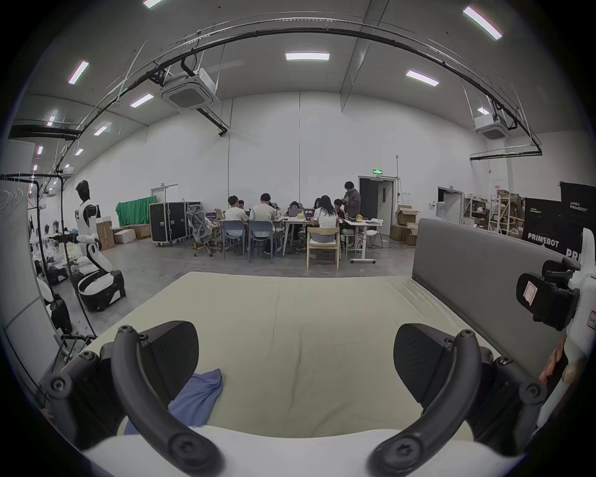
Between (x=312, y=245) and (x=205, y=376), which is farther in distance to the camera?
(x=312, y=245)

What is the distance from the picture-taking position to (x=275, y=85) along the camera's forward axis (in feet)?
15.36

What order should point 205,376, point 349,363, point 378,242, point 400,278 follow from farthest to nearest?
point 378,242
point 400,278
point 349,363
point 205,376

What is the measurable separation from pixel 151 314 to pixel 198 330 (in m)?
0.37

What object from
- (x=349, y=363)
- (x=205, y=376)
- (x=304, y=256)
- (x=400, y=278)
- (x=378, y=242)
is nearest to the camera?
(x=205, y=376)

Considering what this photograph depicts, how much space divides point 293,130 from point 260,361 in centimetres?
647.9

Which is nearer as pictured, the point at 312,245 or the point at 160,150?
the point at 312,245

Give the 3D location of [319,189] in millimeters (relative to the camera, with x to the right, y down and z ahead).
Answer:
(734, -1687, 5838)

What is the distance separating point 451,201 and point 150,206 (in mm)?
12010

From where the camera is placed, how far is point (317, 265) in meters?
3.16

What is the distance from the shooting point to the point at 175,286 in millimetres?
1130

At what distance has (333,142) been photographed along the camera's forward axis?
5.50 metres

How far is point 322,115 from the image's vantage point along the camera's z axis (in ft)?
17.38

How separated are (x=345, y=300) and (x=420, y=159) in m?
7.31

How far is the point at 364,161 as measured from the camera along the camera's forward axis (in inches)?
220.67

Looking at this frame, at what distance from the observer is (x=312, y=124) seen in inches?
211.96

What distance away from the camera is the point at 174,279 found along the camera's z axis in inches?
89.33

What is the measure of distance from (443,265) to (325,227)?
2.07m

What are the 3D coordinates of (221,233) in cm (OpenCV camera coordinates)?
(-179.9, -14.7, 388.2)

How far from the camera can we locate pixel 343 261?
11.254 ft

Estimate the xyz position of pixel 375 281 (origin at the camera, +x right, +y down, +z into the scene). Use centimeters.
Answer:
(61.1, 33.6, 129.7)

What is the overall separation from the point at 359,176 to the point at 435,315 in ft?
19.03

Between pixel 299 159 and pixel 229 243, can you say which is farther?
pixel 299 159
